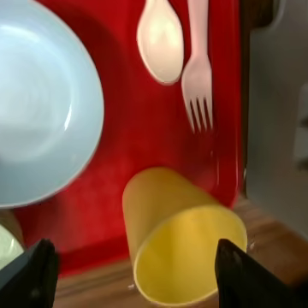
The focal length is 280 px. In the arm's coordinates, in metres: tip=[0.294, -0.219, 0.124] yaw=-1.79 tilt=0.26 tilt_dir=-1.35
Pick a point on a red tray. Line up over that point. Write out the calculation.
Red tray: at (129, 128)
Going straight down, the gripper lands at: (97, 142)
Offset right in the picture ~ 0.026 m
Offset up in the picture ~ 0.009 m
Picture right, in the arm's axes = (cos(yaw), sin(yaw)) = (cos(-1.79), sin(-1.79)) = (-0.217, -0.976)
Picture up, in the arm's axes = (-sin(yaw), cos(yaw)) = (0.976, -0.217)
Move = offset right * picture right + offset up * picture up = 0.026 * (-0.217, -0.976) + 0.009 * (0.976, -0.217) = (0.003, -0.027) m
Target = tip + move = (0.294, -0.219) + (0.003, -0.027) = (0.297, -0.246) m
Distance to move = sqrt(0.003**2 + (-0.027)**2) = 0.027 m
Lined up before the move (within 0.02 m)? 0.027 >= 0.02, so no
